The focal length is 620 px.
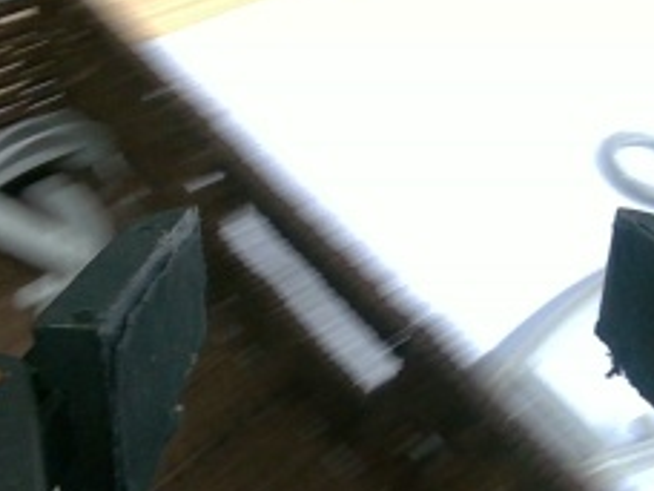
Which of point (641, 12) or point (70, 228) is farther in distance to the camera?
point (641, 12)

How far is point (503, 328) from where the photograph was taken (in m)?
0.304

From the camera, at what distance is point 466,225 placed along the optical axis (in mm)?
341

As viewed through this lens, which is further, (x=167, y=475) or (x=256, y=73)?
(x=256, y=73)

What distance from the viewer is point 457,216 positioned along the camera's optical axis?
343 mm

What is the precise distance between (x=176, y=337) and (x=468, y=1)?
45.3cm

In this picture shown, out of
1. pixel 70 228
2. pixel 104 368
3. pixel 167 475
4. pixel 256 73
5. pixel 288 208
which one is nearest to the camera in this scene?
pixel 104 368

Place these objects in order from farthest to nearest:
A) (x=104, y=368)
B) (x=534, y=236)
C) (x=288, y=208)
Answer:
(x=534, y=236) → (x=288, y=208) → (x=104, y=368)

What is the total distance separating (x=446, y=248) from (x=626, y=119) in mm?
183

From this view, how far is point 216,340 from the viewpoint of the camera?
27.8 centimetres

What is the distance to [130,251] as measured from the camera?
0.085m

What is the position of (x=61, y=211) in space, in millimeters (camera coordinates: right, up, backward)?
(-123, 16, -292)

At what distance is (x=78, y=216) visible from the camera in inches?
11.66

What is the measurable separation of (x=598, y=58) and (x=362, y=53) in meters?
0.179

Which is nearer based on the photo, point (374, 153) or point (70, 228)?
point (70, 228)

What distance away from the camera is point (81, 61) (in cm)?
26.0

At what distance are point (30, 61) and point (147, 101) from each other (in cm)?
10.4

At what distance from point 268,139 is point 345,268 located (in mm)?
203

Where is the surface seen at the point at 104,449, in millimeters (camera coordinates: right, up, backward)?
(-25, -23, -71)

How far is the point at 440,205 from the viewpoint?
0.347 meters

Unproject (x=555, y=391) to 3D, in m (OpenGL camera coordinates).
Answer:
(0.106, -0.067, -0.288)

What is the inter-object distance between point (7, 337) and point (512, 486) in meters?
0.208

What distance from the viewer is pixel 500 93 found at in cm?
41.1
